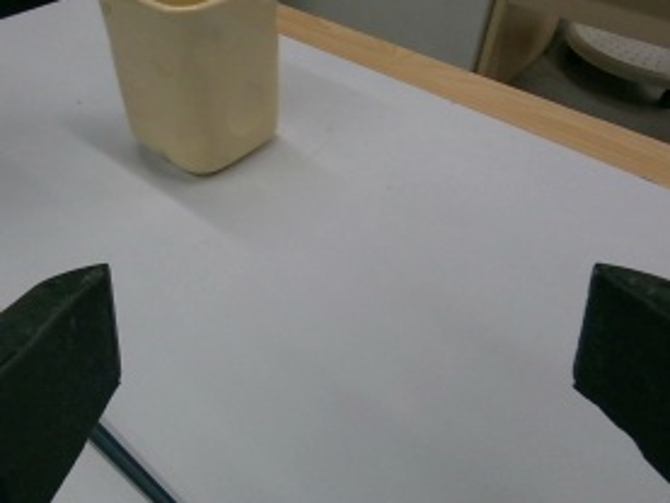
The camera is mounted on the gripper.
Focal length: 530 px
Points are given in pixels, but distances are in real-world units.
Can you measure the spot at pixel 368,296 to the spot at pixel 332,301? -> 1.9 cm
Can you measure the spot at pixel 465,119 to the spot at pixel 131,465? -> 32.5 cm
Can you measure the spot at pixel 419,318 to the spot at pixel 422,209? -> 8.5 cm
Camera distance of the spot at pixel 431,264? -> 29.3 cm
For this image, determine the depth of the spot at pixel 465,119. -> 40.2 cm
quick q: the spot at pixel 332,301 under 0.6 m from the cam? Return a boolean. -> true
